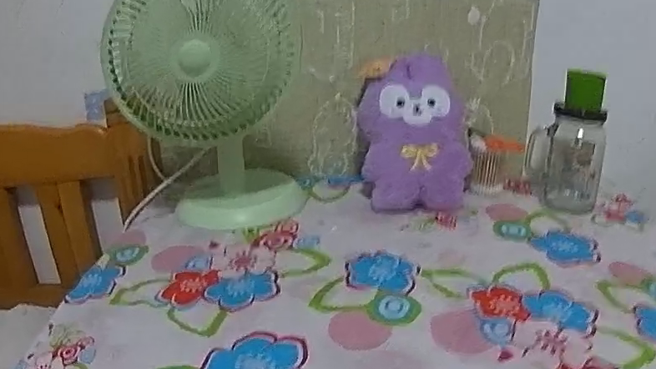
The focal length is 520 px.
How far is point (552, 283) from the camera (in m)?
0.505
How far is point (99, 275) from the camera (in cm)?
48.5
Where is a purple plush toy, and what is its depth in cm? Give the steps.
Position in the image: (411, 114)
Opposite edges: (365, 137), (465, 129)
Span in the image = sqrt((465 - 365)^2 + (137 - 129)^2) = 100 px
Physical span: about 13.1 cm
Depth = focal length * physical span / span in the image = 520 * 13.1 / 100 = 68.1 cm
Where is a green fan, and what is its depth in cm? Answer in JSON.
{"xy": [203, 47], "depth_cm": 44.8}
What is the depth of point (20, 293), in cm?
77.2
